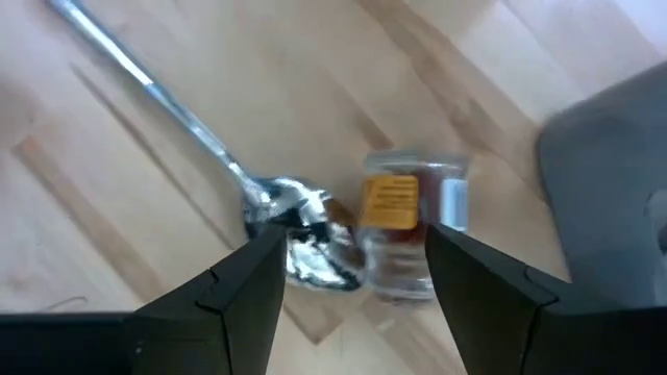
From the camera's angle, does the jar at (x=415, y=185) head right if it's pushed away from the metal spoon at (x=283, y=201)?
1. yes
2. no
1
If the metal spoon at (x=283, y=201) is nudged a bit to the left in the camera view, does the horizontal gap between it and the jar at (x=415, y=185) shrink?
1. no
2. yes
1
